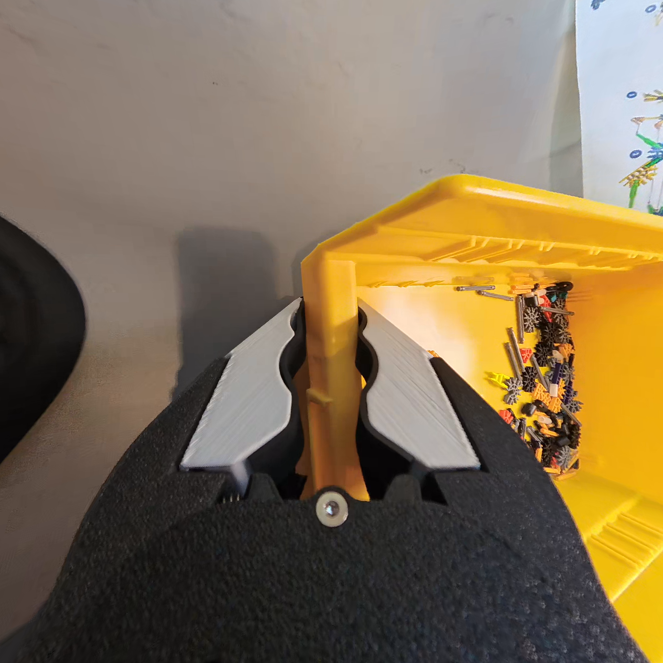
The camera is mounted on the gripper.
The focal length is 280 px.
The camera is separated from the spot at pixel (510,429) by 7.1 centimetres.
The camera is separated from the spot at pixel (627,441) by 24.3 centimetres.
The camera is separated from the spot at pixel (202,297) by 13.8 centimetres.
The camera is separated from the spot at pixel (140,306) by 12.6 centimetres.
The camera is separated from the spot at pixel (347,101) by 17.0 centimetres.
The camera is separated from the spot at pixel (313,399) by 12.0 centimetres.
